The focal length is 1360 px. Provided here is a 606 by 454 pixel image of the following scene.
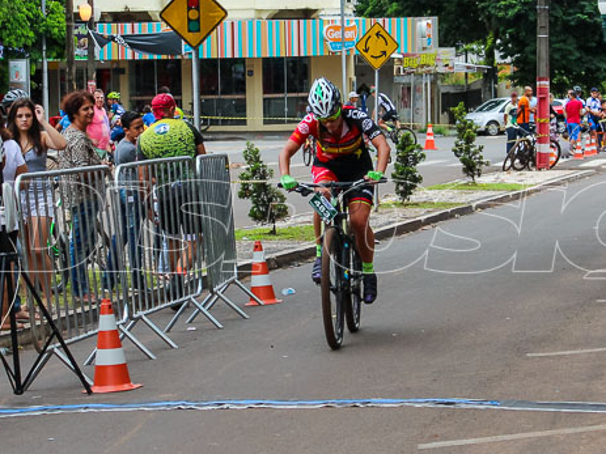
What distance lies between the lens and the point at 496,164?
36.4m

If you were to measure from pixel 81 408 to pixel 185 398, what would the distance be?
63cm

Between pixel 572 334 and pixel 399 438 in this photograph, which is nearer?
pixel 399 438

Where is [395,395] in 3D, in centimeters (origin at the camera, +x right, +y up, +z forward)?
(57, -103, 831)

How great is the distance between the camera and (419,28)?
127 ft

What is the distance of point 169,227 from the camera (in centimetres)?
1111

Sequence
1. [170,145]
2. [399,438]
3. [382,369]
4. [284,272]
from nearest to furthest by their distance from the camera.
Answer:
[399,438], [382,369], [170,145], [284,272]

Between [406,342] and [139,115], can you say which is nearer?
[406,342]

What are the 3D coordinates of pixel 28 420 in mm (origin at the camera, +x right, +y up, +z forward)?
(-1610, -1133, 8050)

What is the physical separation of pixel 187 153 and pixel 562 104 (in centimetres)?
3051

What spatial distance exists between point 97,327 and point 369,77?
53439 millimetres

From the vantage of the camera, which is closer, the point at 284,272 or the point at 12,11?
the point at 284,272

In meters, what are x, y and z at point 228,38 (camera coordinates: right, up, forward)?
(-3.26, 8.23, 59.09)

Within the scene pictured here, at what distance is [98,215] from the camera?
9935 mm

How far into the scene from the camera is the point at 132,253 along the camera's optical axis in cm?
1043

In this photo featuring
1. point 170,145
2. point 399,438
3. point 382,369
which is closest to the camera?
point 399,438

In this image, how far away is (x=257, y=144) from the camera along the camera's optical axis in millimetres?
48835

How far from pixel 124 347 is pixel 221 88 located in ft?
167

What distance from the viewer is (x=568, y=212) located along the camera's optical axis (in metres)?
21.0

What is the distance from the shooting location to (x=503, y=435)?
23.6 feet

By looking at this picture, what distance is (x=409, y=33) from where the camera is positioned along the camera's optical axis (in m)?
57.1

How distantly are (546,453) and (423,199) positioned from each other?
16.4 m

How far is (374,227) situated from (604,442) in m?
11.9
